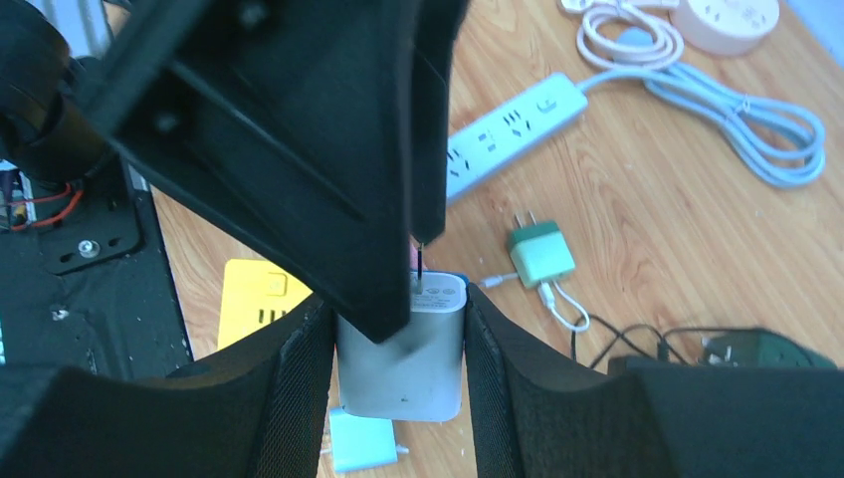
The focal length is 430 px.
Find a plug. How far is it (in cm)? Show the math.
Location: (537, 248)
Edges: (527, 225), (552, 281)
Size in pixels = √((552 - 527)² + (281 - 225)²) = 61 px
Actual size ≈ 4.8 cm
Distance from the camera = focal length × actual size / size in pixels = 430 × 4.8 / 61 = 33.8 cm
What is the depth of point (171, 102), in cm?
8.7
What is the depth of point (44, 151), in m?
0.300
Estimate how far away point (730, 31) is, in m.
0.433
